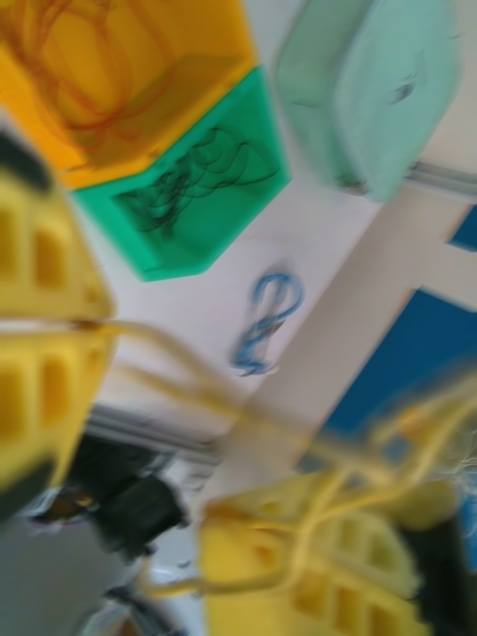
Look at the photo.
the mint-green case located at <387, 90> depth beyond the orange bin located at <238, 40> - 15.3 centimeters
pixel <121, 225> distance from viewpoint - 33.8 centimeters
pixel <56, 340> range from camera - 6.5 centimeters
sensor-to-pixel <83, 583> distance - 62.9 centimeters
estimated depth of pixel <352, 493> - 12.4 centimeters
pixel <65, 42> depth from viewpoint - 28.0 centimeters
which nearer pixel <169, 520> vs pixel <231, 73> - pixel <231, 73>
